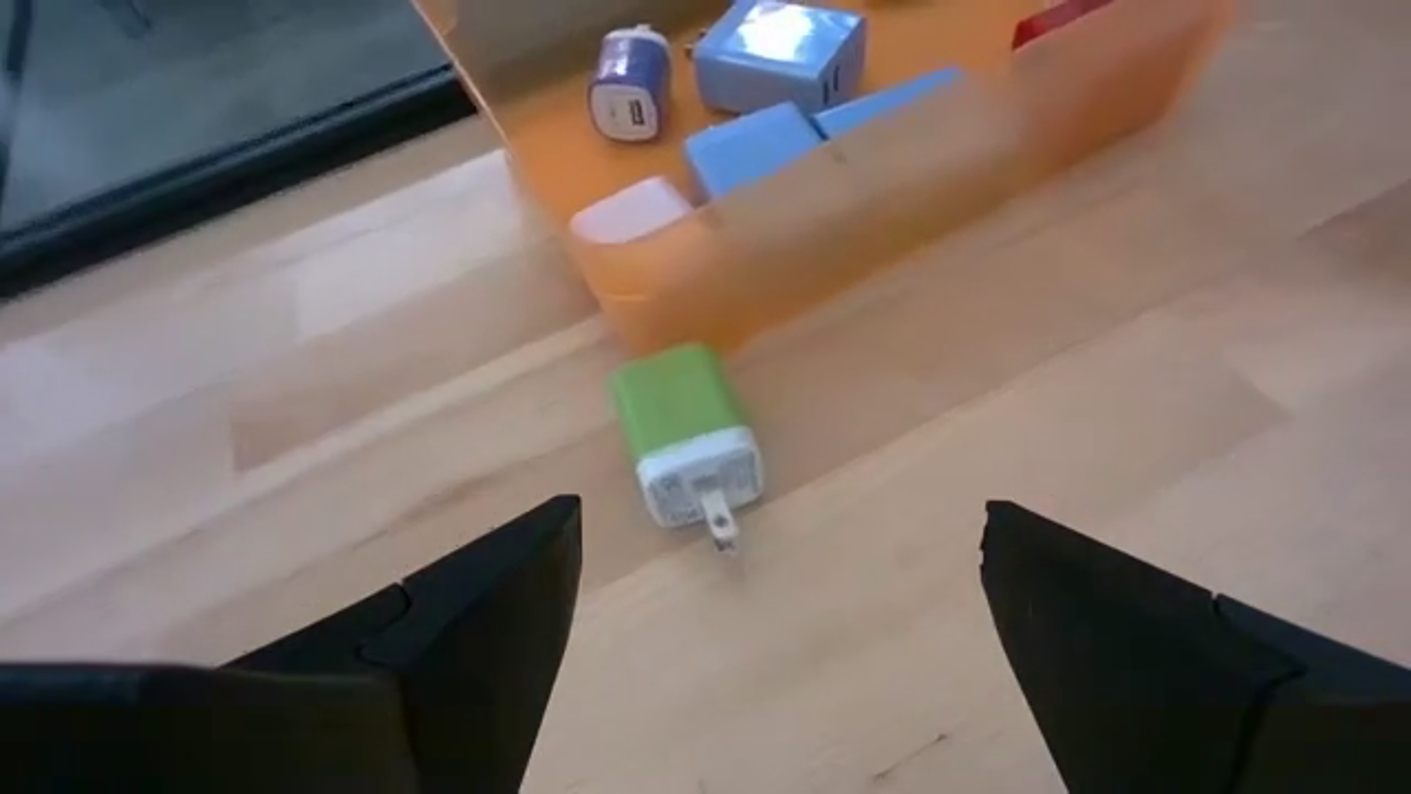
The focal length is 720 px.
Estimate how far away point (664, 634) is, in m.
0.19
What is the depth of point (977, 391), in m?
0.22
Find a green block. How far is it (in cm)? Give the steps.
Position in the image: (673, 395)
Edges: (621, 415), (725, 380)
Apparent span = √((725 − 621)² + (415 − 380)²) = 110 px
Actual span ≈ 3.0 cm
Depth = focal length × actual span / apparent span = 720 × 3.0 / 110 = 19.6 cm
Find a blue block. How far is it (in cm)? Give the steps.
Position in the image: (746, 146)
Edges: (695, 171), (807, 120)
Apparent span = √((807 − 695)² + (171 − 120)²) = 123 px
Actual span ≈ 4.4 cm
Depth = focal length × actual span / apparent span = 720 × 4.4 / 123 = 25.8 cm
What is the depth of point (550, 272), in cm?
26.8
